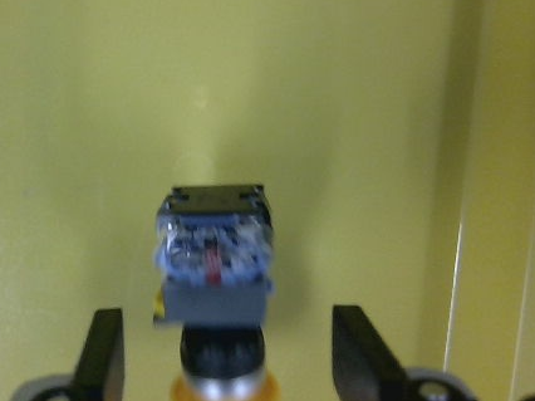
the yellow tray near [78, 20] horizontal offset from tool tip: left by 2.1 inches
jaw tips to the yellow tray forward along the gripper's pointing direction: 3.0 inches
